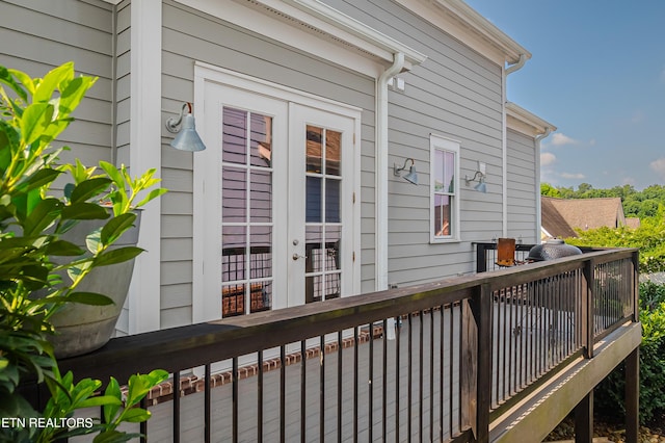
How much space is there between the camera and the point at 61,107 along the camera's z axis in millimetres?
656

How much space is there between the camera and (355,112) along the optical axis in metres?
4.01

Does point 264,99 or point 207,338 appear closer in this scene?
point 207,338

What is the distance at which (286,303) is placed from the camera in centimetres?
341

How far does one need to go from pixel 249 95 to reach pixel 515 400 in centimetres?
281

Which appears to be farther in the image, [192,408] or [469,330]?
[192,408]

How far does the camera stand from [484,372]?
2.12 m

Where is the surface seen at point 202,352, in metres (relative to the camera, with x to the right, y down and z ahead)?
(-0.35, 0.35, 1.12)

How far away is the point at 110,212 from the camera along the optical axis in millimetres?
903

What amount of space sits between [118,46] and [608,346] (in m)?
4.73

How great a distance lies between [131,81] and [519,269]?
2.70 meters

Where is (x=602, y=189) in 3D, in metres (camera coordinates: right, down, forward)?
(36.99, -4.35, 56.59)

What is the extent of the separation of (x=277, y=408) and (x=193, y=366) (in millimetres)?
1686

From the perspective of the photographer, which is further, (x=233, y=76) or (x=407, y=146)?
(x=407, y=146)

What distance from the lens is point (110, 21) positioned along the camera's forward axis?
2.81 metres

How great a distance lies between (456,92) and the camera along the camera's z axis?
6.26 m

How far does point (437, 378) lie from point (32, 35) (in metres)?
3.59

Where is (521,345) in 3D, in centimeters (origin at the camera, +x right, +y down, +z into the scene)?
(121, 80, 265)

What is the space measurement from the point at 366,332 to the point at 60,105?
12.2 ft

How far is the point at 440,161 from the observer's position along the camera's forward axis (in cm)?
589

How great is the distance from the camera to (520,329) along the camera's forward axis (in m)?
2.73

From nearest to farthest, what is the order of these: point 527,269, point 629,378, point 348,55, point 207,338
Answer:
1. point 207,338
2. point 527,269
3. point 348,55
4. point 629,378

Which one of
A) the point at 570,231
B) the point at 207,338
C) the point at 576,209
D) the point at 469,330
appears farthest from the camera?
the point at 576,209
